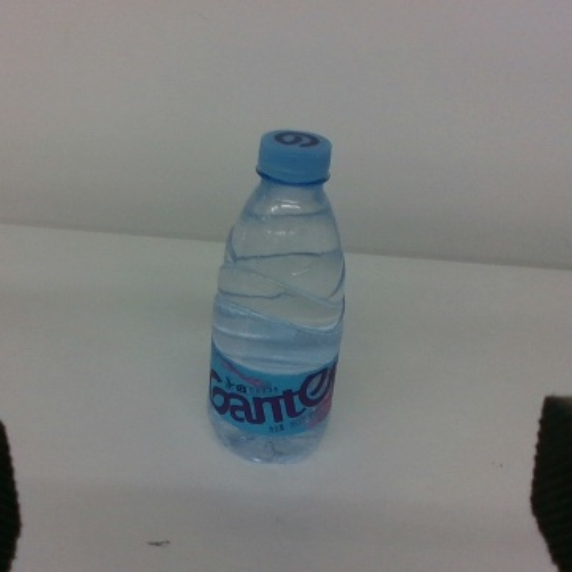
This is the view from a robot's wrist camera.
### How much more must the gripper move forward for its fingers to be level with the bottle at column 278, row 299? I need it in inches.
Estimated 8.1 in.

### Follow the gripper's pointing line: does it get within 1 in of the bottle at column 278, row 299? (yes/no)
No.

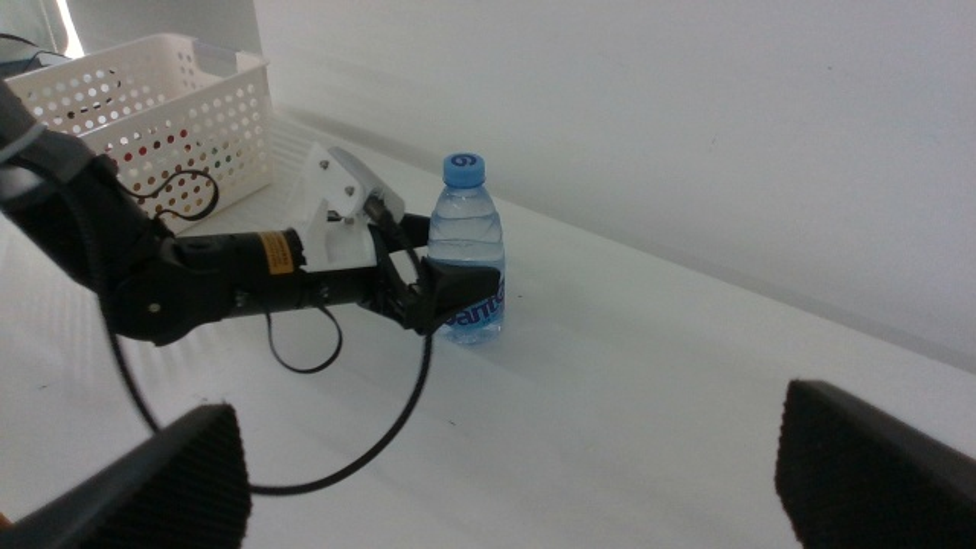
### How much more must the gripper move forward for its fingers to be level with the bottle at column 465, row 221? I need it in inches.
Estimated 16.4 in.

### Follow the gripper's pointing line: does it get within 1.4 in of the bottle at column 465, row 221? (yes/no)
No.

